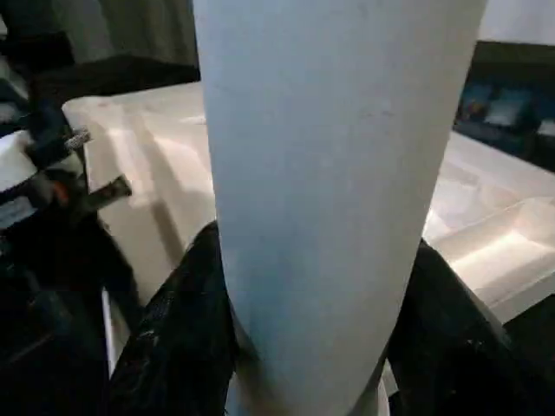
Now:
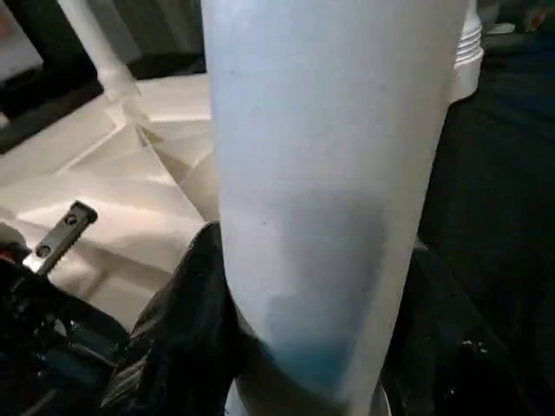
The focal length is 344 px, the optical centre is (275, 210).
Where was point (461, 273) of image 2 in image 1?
hidden
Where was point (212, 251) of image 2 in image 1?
on the gripper
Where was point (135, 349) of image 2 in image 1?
on the gripper
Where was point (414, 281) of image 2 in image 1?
on the gripper
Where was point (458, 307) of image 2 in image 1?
on the gripper
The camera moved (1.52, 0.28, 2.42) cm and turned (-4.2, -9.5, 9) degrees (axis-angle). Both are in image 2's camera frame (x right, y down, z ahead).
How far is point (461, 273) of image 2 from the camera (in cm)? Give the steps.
Same point in image 1: hidden, so can't triangulate
Estimated depth: about 23.4 cm
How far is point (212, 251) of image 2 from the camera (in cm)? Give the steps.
Same point in image 1: it moves with the camera, so can't triangulate
Estimated depth: about 7.5 cm
